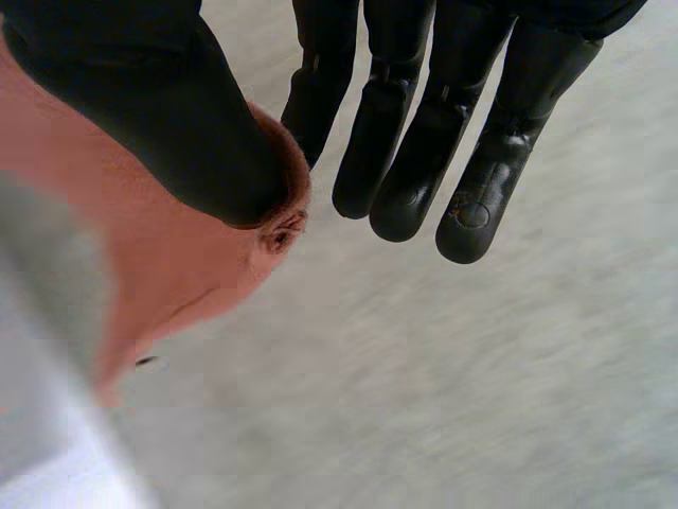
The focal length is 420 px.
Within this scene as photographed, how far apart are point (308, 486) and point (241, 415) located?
0.122 m

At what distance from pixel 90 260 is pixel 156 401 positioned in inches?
7.68

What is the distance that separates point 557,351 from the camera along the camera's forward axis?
53.9 centimetres

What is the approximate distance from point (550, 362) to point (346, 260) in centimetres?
29.5

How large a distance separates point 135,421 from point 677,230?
74.9cm

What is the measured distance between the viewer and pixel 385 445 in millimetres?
522

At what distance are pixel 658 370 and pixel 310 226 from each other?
492 mm

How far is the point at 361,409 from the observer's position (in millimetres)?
524

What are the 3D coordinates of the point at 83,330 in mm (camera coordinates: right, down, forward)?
(-315, 99, 517)

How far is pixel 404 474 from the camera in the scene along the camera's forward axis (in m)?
0.520

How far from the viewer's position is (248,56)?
1.801 feet

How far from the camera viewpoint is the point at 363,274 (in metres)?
0.535

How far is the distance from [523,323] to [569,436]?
155mm

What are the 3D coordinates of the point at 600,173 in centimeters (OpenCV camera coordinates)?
(35.7, -10.5, 55.7)

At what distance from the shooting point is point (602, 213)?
55.4 cm

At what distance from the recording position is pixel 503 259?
54.4cm

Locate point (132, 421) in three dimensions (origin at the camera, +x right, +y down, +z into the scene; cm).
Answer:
(-25.0, 21.0, 51.2)

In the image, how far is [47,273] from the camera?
52.0 cm
